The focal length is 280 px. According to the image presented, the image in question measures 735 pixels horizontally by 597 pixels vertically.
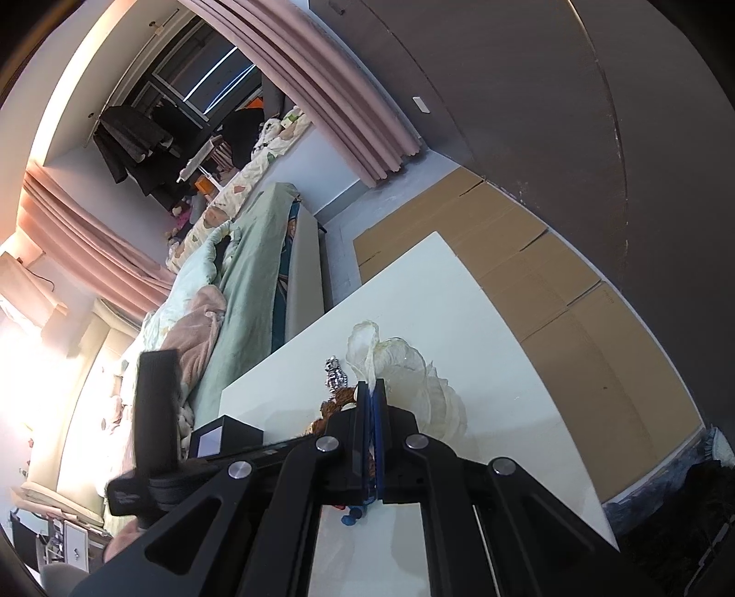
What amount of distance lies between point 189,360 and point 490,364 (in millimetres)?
667

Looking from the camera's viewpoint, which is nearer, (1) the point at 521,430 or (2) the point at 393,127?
(1) the point at 521,430

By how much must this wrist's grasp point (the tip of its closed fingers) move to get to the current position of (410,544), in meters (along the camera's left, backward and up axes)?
(-0.030, -0.021, -0.128)

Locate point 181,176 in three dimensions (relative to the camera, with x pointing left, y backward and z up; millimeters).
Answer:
(1270, -1446, 947)

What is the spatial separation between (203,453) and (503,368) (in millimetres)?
373

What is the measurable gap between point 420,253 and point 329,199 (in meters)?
1.589

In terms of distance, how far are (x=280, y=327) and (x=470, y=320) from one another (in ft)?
2.136

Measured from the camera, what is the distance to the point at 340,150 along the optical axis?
1364mm

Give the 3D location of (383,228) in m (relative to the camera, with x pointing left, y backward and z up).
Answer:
(-0.078, -1.315, 0.417)

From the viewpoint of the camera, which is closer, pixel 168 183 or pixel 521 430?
pixel 521 430

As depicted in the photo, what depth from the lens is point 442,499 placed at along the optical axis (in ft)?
0.180

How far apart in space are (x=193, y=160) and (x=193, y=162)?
0.064 ft

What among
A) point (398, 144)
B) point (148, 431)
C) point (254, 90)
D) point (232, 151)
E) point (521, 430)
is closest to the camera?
point (148, 431)

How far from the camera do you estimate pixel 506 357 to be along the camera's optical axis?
0.187 meters

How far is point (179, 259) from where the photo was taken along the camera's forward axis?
176.7 centimetres

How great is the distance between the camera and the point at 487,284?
776 millimetres

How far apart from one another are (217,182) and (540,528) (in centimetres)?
210.3

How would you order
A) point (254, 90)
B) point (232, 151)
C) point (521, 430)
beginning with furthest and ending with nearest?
1. point (254, 90)
2. point (232, 151)
3. point (521, 430)

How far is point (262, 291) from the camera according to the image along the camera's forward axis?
0.779 meters

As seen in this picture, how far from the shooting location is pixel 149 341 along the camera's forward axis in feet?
3.557

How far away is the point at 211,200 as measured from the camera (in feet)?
5.418

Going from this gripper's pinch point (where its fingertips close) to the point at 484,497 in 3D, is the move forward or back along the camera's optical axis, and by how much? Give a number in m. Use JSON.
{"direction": "back", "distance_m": 0.067}

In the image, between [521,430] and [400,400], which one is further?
[521,430]

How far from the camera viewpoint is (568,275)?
0.609 m

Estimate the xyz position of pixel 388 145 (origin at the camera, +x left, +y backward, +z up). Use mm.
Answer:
(-119, -1394, 960)

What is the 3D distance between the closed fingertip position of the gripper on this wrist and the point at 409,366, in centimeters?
2.4

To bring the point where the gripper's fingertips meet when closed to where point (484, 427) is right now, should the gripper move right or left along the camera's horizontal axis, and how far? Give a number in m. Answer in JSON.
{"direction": "right", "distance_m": 0.080}
